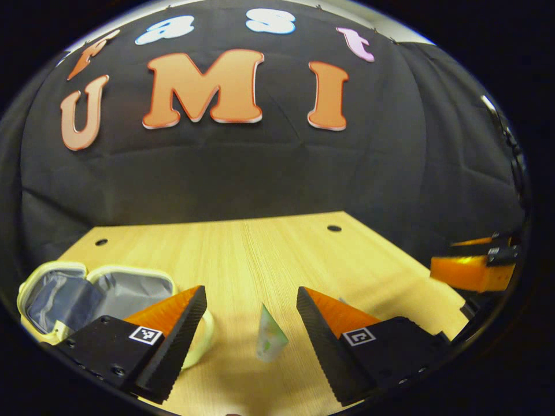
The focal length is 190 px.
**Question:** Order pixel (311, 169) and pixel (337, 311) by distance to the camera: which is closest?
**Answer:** Pixel (337, 311).

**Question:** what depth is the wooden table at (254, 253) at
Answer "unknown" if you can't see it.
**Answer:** 473 mm.

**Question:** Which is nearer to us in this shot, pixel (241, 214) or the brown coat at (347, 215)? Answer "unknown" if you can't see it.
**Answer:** unknown

